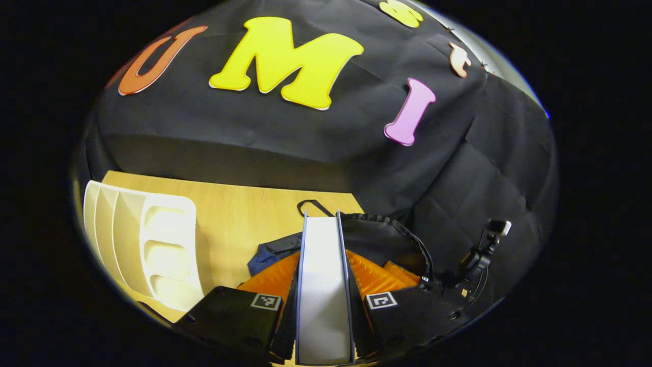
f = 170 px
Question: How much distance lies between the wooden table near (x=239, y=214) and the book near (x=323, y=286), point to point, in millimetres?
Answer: 425

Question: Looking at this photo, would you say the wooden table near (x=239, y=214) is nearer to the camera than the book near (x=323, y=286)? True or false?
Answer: False.

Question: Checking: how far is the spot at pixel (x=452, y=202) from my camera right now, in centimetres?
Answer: 61.8

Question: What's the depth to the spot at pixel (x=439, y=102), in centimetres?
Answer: 44.7

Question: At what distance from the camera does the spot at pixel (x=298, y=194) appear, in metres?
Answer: 0.622

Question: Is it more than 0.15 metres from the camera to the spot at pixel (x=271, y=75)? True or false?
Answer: True.

